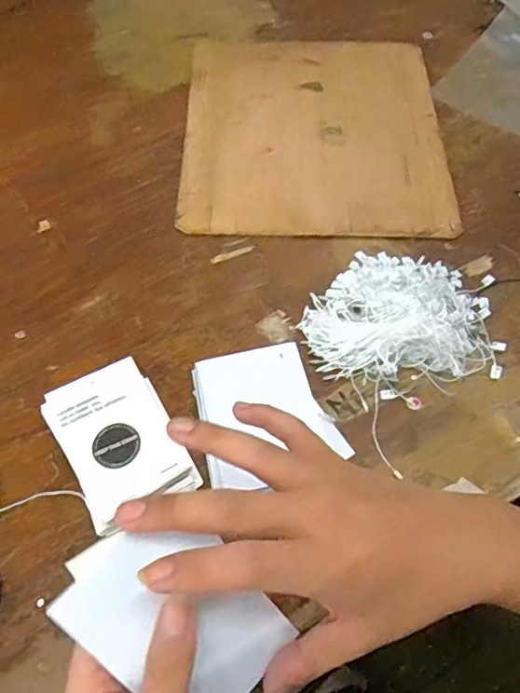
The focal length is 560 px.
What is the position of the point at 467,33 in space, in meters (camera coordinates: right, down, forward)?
(0.232, -0.351, 0.623)

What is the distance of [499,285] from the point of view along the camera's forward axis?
0.451m

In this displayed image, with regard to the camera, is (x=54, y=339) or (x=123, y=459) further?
(x=54, y=339)

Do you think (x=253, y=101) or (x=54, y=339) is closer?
(x=54, y=339)

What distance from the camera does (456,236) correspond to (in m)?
0.479

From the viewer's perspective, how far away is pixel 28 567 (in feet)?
1.095

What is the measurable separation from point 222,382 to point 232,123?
29.1cm

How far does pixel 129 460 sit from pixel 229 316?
14.2 cm

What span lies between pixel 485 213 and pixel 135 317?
0.320 meters

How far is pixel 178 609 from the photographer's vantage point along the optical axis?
24.0 cm

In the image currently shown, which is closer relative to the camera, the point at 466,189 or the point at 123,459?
the point at 123,459

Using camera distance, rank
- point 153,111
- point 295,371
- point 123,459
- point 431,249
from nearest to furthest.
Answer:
point 123,459 → point 295,371 → point 431,249 → point 153,111

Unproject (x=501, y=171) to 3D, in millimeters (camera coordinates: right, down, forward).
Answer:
(226, -163, 520)

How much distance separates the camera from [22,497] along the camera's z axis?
0.360m

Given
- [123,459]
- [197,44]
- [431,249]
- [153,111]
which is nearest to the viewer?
[123,459]

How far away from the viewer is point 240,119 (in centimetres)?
55.2

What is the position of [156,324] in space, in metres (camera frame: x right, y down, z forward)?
(-0.080, -0.017, 0.430)

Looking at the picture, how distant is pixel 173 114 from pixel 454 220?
289 mm

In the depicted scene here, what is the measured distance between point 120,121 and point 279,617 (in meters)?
0.473

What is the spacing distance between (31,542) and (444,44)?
2.090ft

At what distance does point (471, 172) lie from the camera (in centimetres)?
52.0

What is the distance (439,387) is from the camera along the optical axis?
0.403 m

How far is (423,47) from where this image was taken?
62.3 centimetres
